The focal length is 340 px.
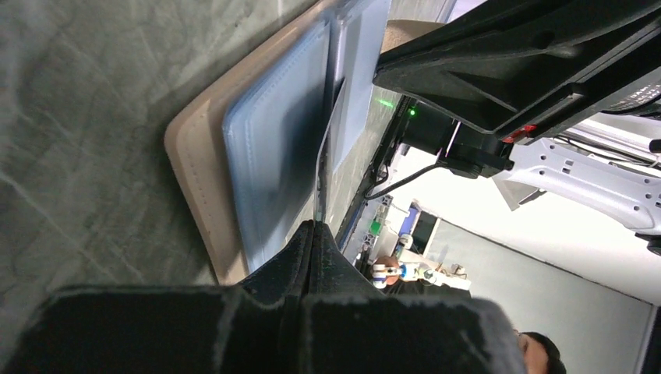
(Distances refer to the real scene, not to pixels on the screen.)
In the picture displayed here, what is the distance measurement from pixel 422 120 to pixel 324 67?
356 mm

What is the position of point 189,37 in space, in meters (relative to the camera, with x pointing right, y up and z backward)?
(-0.031, 0.033, -0.073)

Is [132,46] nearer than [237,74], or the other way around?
[132,46]

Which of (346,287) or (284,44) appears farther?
(284,44)

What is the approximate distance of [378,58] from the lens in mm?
182

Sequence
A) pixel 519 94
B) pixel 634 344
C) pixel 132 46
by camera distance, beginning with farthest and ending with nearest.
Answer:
pixel 634 344
pixel 519 94
pixel 132 46

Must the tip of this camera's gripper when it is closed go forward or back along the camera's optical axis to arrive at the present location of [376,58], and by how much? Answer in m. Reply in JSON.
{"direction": "forward", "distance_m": 0.031}

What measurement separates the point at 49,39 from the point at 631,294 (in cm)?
353.1

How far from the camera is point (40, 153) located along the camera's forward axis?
0.054m

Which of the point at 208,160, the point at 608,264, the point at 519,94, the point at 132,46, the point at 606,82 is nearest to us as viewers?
the point at 132,46

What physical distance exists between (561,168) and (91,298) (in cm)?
48.1

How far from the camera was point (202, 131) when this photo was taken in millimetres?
81

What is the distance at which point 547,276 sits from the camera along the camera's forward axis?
262.6 centimetres

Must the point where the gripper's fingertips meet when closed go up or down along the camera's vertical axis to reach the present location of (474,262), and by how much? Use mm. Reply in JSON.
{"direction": "down", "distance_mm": 567}

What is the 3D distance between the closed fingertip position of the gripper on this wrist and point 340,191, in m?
0.153

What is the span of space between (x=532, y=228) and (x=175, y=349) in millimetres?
2644

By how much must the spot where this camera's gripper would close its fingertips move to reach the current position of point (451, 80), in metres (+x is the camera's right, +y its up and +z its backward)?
(0.073, 0.077, -0.034)

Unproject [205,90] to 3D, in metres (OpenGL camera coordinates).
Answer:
(-0.030, 0.024, -0.082)

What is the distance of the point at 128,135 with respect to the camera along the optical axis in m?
0.068

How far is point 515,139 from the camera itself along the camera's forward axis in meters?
0.201

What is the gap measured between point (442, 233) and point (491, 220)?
0.426m

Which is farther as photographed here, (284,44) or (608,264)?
(608,264)

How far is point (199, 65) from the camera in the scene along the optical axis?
0.079m

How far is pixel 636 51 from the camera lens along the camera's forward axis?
14.5cm

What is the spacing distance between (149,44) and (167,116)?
1.7 centimetres

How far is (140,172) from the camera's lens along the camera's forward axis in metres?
0.075

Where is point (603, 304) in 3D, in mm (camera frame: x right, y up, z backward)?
(2122, -892, -2575)
